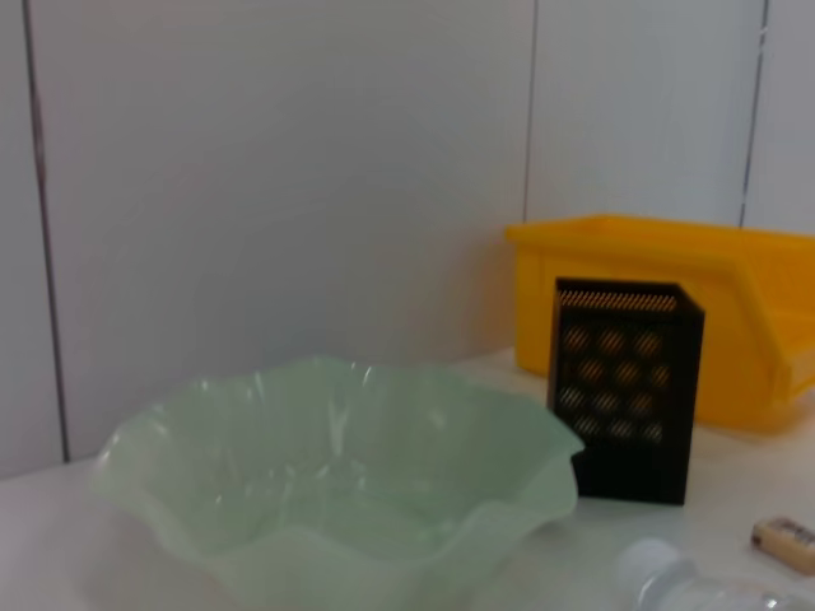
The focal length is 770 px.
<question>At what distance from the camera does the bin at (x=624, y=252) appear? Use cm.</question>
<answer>54.0</answer>
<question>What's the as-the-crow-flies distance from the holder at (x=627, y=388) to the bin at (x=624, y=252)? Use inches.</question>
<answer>6.3</answer>
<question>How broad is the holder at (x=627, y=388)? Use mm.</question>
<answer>74</answer>
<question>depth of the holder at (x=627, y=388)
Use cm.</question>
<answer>40.9</answer>
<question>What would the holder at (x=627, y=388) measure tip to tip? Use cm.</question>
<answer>12.7</answer>
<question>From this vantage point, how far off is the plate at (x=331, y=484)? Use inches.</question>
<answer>16.8</answer>
